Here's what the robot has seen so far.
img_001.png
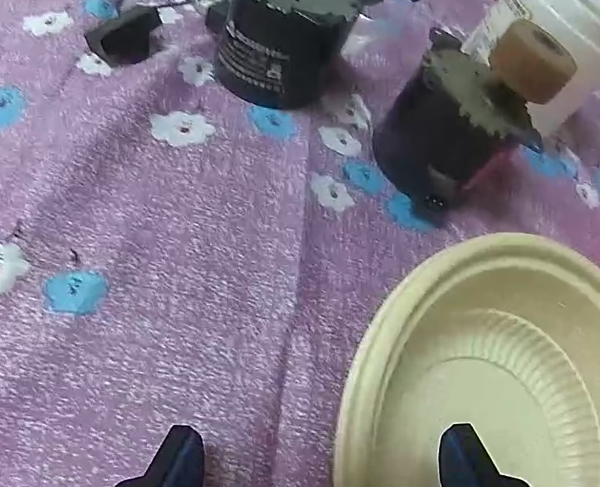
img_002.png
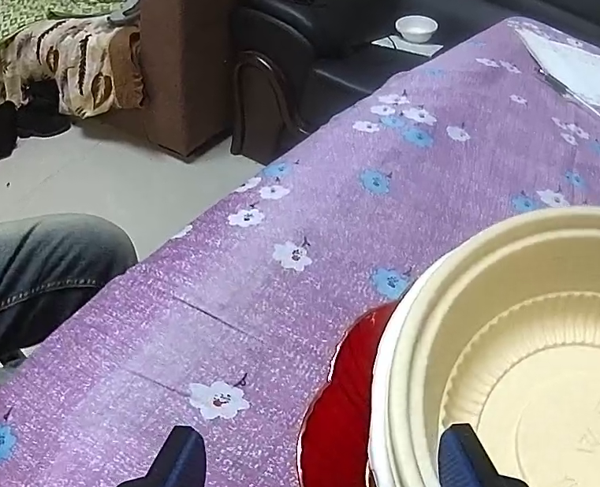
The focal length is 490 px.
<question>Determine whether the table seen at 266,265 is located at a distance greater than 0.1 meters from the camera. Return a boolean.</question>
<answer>true</answer>
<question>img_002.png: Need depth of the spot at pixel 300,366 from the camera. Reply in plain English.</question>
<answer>I'd estimate 0.221 meters.</answer>
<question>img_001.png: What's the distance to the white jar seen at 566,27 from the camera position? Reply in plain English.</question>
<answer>Maybe 0.218 meters.</answer>
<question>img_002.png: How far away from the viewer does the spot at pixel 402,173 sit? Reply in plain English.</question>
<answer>Maybe 0.330 meters.</answer>
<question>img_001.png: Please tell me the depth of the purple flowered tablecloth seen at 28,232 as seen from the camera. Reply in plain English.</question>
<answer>It's roughly 0.151 meters from the lens.</answer>
